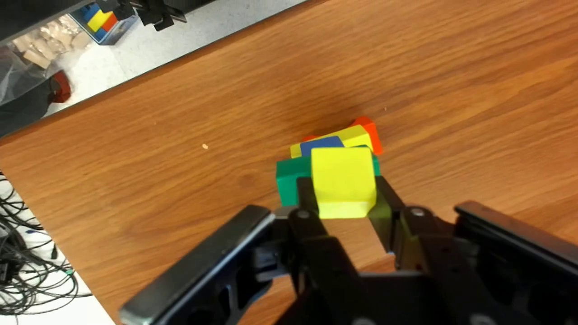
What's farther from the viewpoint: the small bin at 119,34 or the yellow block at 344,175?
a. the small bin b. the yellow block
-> a. the small bin
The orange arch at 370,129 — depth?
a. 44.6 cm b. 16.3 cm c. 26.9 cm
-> c. 26.9 cm
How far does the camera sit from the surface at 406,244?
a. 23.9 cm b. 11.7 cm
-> b. 11.7 cm
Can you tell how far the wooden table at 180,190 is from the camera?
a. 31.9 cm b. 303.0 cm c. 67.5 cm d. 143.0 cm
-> a. 31.9 cm
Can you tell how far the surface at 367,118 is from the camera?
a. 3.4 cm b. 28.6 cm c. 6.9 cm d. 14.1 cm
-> b. 28.6 cm
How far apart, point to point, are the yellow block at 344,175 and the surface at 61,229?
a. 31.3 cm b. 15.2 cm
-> a. 31.3 cm
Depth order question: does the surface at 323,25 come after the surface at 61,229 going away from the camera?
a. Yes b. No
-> b. No
